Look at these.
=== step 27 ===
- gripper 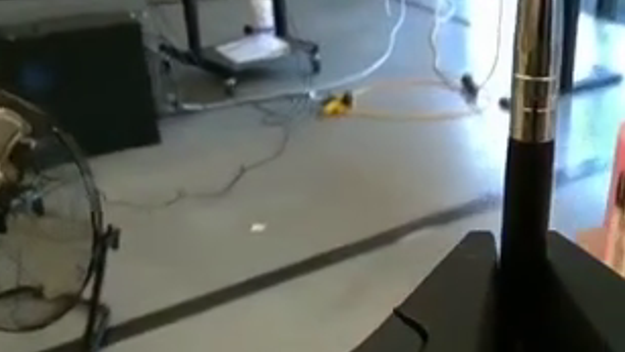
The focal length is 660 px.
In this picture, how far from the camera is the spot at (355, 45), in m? about 3.73 meters
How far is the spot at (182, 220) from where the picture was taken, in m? about 2.19 meters
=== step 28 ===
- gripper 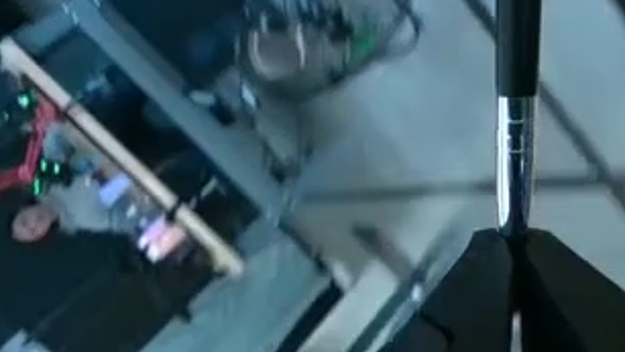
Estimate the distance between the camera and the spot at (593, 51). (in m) about 1.63 meters
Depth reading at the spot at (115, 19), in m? about 2.63 meters
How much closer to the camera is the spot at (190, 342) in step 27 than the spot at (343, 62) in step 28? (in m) 0.28 meters
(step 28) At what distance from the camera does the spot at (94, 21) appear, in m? about 2.67 meters
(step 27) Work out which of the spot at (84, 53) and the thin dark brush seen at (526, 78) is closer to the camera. the thin dark brush seen at (526, 78)
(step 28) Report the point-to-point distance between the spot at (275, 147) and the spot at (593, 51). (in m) about 1.83 meters
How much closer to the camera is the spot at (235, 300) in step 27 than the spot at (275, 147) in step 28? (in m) 1.40 meters
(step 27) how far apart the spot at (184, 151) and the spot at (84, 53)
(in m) about 0.49 meters
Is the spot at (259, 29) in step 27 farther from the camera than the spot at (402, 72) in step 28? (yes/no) yes
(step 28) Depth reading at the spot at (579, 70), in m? about 1.72 meters
